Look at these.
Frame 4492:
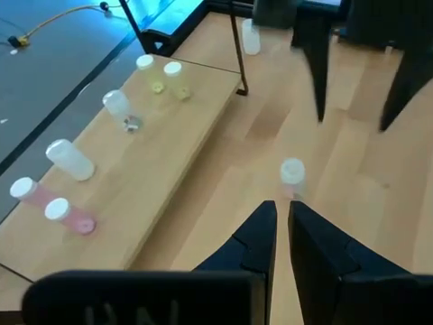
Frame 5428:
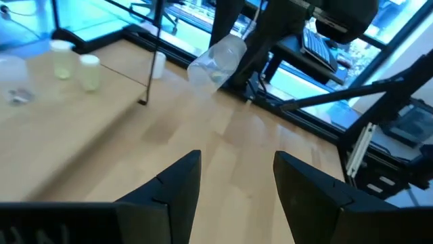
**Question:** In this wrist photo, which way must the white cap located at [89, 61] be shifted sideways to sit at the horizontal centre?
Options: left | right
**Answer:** right

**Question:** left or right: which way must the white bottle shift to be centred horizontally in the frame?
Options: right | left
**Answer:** right

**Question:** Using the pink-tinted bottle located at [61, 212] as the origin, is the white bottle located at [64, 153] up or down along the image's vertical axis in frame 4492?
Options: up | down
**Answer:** up

